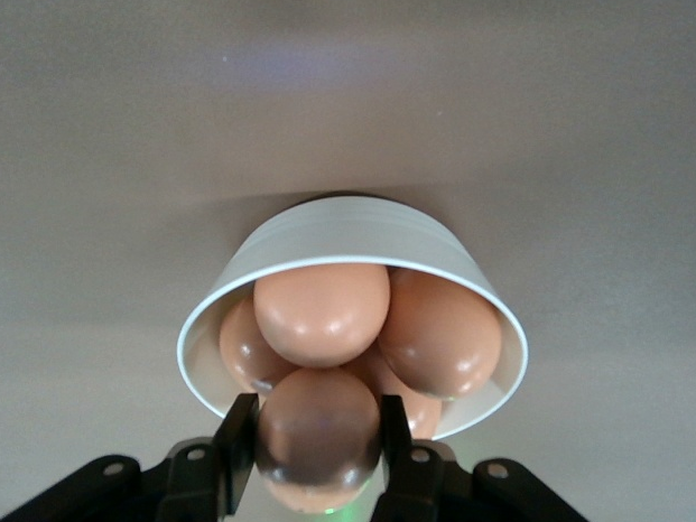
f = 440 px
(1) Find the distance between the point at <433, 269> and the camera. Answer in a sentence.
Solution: It's 11.4 centimetres away.
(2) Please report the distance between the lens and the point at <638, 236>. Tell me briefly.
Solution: 16.3 centimetres or so.
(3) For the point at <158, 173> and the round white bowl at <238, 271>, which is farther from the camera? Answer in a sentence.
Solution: It's the point at <158, 173>.
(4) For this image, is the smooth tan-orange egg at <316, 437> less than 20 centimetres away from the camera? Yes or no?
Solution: Yes.
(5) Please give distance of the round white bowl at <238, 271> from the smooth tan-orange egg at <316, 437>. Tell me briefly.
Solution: Looks like 5.1 centimetres.
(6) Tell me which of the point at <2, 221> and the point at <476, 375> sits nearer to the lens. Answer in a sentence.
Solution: The point at <476, 375> is nearer.
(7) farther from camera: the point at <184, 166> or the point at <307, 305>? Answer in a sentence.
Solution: The point at <184, 166> lies farther out.
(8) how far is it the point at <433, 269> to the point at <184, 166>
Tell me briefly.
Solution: Around 8.9 centimetres.
